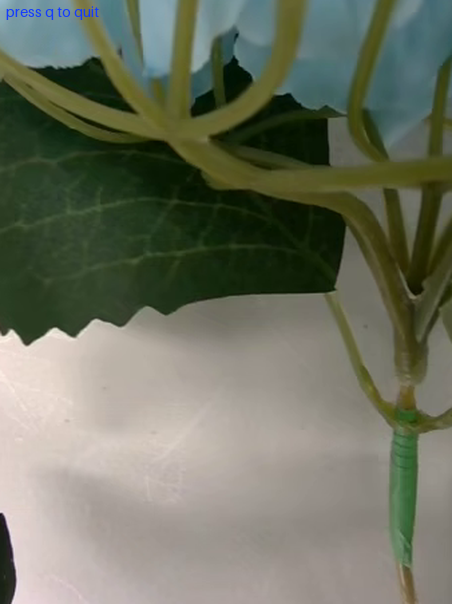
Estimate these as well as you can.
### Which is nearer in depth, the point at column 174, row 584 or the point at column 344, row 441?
the point at column 344, row 441

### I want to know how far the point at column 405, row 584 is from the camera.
0.135 m

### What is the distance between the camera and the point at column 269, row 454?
0.127 m

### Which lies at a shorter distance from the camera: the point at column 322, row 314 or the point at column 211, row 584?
the point at column 322, row 314

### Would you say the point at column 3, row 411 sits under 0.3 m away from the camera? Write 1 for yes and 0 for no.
1

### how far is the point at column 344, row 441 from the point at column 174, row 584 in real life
0.066 m

